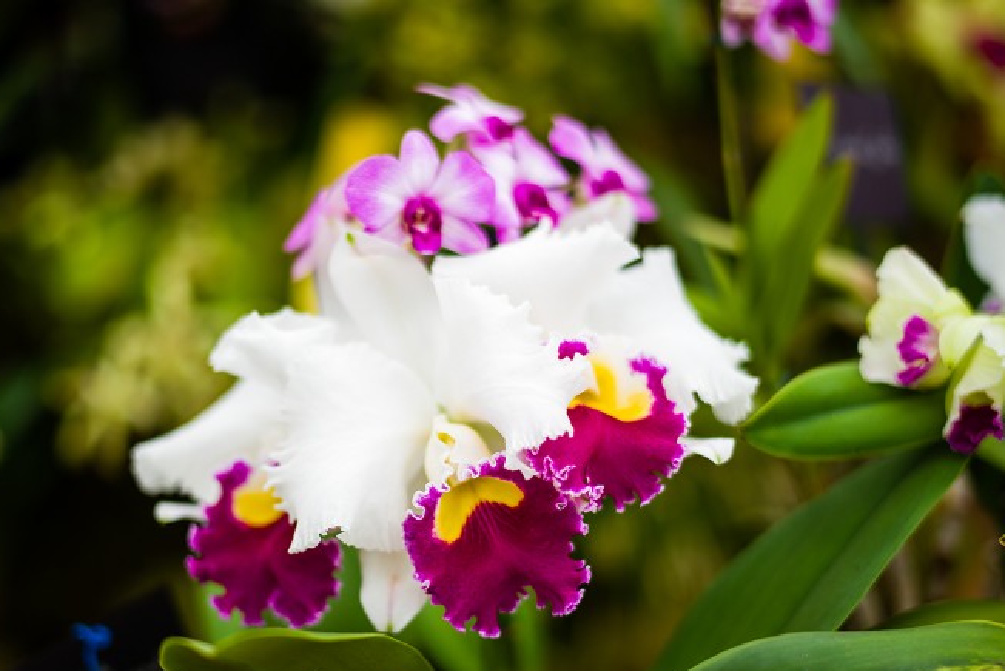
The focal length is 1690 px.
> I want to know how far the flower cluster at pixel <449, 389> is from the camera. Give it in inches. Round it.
Depth: 25 inches.
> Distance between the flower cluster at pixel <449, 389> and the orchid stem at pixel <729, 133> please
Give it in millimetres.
It comes to 261 millimetres.
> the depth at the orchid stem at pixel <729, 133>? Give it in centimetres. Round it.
Roughly 83 centimetres from the viewpoint.
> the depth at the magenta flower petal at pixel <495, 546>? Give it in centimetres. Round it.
61 centimetres.
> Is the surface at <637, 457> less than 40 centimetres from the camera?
no
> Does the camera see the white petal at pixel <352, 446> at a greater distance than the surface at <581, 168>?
no
